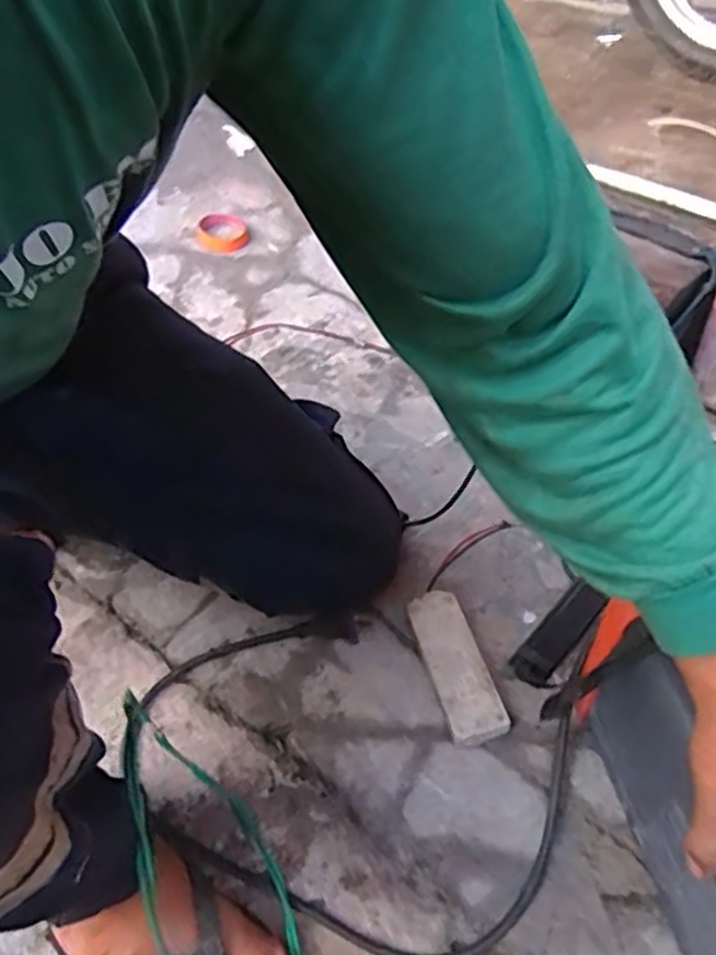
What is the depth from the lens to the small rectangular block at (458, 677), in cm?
65.9
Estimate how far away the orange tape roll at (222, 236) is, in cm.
115.1
